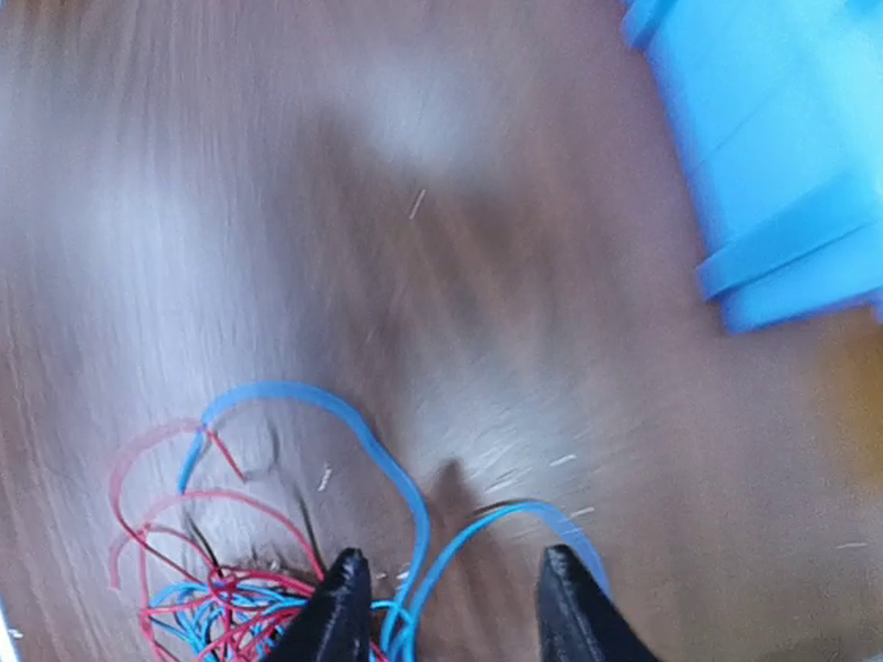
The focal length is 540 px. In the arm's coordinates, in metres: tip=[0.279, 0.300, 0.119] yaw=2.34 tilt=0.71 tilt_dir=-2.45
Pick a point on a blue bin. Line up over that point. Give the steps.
Blue bin: at (789, 29)
Spot straight below the gripper: (436, 510)
Gap right in the picture: about 0.115 m
Gap up in the picture: about 0.146 m
Picture right, in the arm's axes = (cos(yaw), sin(yaw)) = (cos(2.34), sin(2.34)) = (-0.696, 0.718)
Picture up, in the arm's axes = (-sin(yaw), cos(yaw)) = (-0.718, -0.696)
Move = gap right * picture right + gap up * picture up = 0.115 * (-0.696, 0.718) + 0.146 * (-0.718, -0.696) = (-0.185, -0.019) m
Goal = tip + move = (0.279, 0.300) + (-0.185, -0.019) = (0.094, 0.281) m
Distance to move = sqrt((-0.185)^2 + (-0.019)^2) = 0.186 m
Lined up already (within 0.02 m)? 0.186 >= 0.02, so no
